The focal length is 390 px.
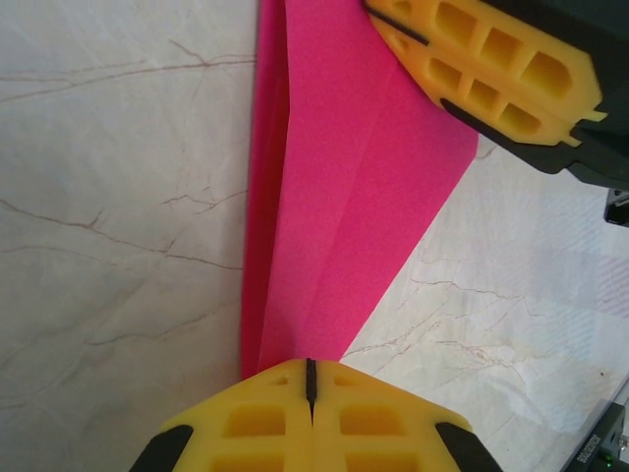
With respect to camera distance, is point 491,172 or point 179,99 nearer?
point 179,99

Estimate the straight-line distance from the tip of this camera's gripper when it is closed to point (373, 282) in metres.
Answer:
0.040

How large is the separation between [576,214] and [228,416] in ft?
0.857

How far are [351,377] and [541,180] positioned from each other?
0.573ft

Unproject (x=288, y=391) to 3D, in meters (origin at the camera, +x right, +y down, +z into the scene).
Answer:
(-0.004, 0.030, 0.074)

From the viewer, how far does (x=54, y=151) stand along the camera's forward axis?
2.55 inches

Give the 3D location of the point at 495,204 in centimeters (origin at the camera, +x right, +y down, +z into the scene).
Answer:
(8.3, -1.5, 17.0)

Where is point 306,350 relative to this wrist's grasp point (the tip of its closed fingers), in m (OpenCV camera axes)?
(-0.002, -0.004, 0.012)

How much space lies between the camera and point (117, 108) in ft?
0.229

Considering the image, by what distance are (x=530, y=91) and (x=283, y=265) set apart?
0.070 m

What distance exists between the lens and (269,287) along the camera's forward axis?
3.72 inches

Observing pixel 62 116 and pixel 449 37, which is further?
pixel 449 37

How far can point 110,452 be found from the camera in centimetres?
7.7

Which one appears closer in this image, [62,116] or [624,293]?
[62,116]

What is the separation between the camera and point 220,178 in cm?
8.5

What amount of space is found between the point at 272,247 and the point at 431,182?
68mm

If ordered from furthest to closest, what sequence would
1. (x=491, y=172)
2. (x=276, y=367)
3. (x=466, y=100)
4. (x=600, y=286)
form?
(x=600, y=286), (x=491, y=172), (x=466, y=100), (x=276, y=367)

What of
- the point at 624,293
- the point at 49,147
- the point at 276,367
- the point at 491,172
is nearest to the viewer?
the point at 49,147

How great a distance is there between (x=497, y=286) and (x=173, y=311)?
0.155 metres

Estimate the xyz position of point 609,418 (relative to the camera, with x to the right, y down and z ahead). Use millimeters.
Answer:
(288, 173, 366)

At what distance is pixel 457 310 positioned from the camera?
0.525 feet

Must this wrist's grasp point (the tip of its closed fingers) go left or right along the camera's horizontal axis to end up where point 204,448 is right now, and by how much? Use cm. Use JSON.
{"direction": "left", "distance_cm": 1.7}

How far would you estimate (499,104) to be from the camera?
100 millimetres

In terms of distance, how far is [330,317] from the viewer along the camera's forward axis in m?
0.110

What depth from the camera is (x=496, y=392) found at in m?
0.197

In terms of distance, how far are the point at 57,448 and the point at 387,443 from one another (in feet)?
0.197

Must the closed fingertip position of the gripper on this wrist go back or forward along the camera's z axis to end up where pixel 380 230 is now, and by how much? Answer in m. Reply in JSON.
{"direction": "forward", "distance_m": 0.026}
